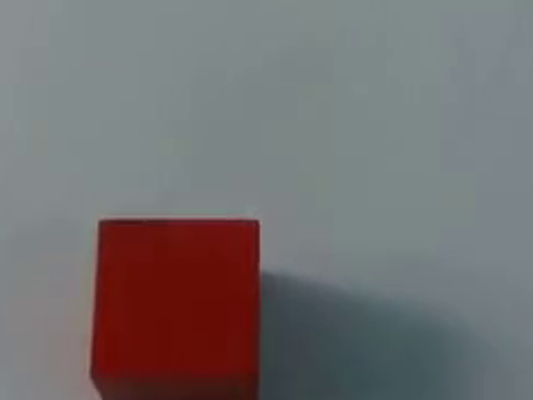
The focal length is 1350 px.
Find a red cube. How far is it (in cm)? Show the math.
Location: (178, 278)
Edge pixels: (94, 314), (258, 314)
Span in the image = 258 - 94 = 164 px
True span ≈ 4.8 cm
Depth = focal length · true span / span in the image = 1350 · 4.8 / 164 = 39.5 cm
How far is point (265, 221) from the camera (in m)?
0.46
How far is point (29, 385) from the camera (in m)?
0.45
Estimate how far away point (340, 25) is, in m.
0.48
